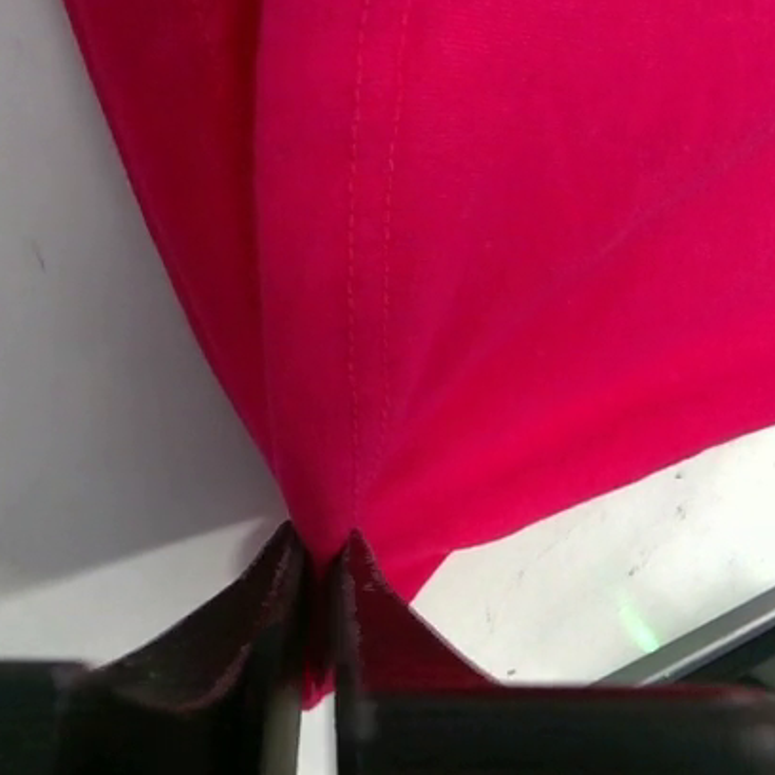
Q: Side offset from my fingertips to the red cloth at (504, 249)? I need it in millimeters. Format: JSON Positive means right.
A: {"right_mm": 34}
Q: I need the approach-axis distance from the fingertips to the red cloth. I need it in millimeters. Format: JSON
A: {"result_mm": 39}
